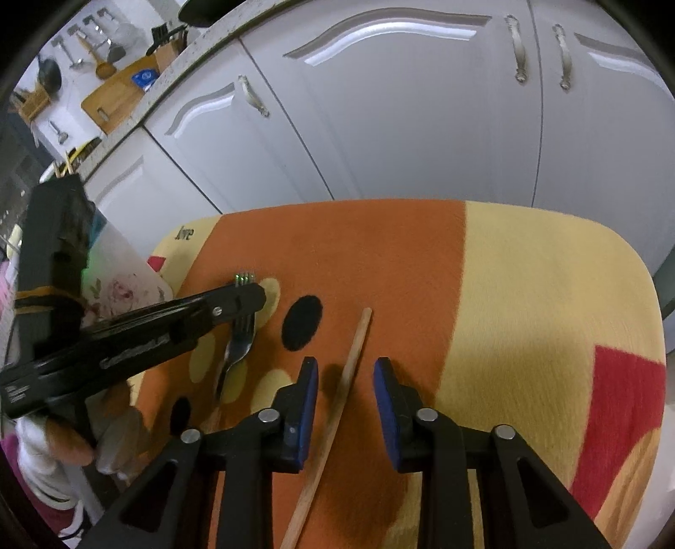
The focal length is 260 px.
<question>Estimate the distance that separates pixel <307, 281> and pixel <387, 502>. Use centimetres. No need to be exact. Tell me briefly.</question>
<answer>Best guess: 14cm.</answer>
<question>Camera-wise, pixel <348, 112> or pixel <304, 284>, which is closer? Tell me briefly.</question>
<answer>Pixel <304, 284>, I think.</answer>
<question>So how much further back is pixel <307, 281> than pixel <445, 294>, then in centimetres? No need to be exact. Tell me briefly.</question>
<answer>4cm farther.</answer>
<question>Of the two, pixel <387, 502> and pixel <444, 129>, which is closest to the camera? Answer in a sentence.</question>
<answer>It's pixel <387, 502>.</answer>
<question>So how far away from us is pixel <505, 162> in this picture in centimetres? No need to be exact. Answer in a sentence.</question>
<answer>Pixel <505, 162> sits about 33cm away.</answer>
